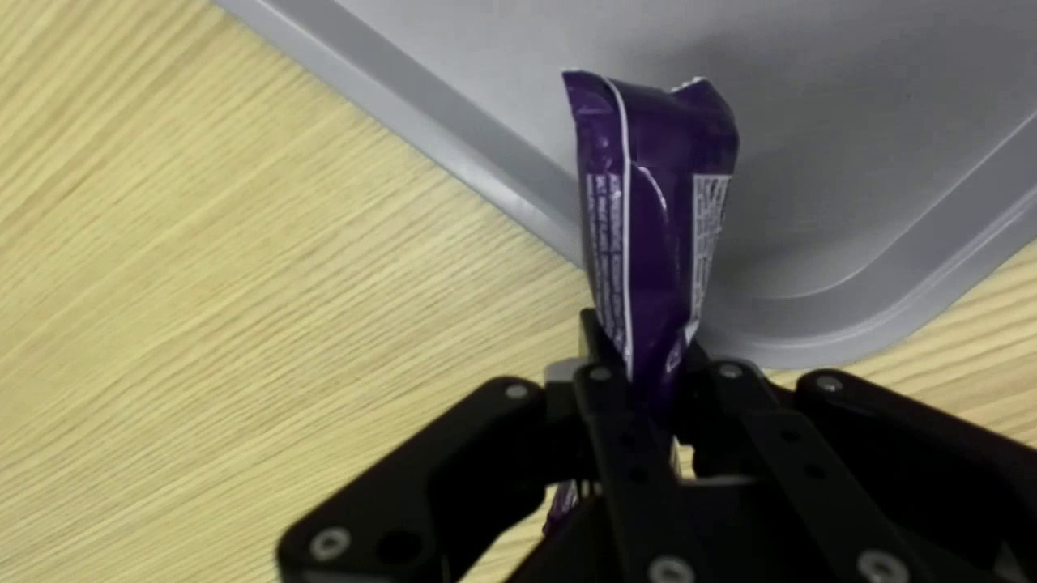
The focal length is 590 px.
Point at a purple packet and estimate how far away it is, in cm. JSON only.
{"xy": [657, 136], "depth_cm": 11.9}
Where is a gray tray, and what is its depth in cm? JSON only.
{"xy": [880, 90], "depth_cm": 17.4}
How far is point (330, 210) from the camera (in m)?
0.233
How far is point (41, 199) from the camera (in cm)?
26.2
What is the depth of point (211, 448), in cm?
30.1
